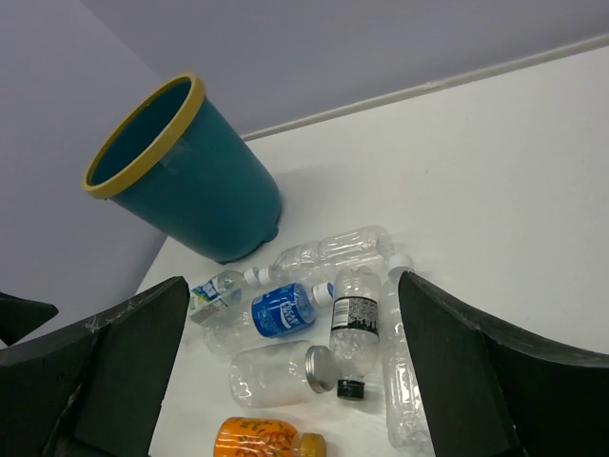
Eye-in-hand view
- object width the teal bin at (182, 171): 20.4 centimetres
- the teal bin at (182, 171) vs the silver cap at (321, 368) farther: the teal bin
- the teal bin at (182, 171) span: 32.7 centimetres
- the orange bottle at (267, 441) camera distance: 40.3 centimetres
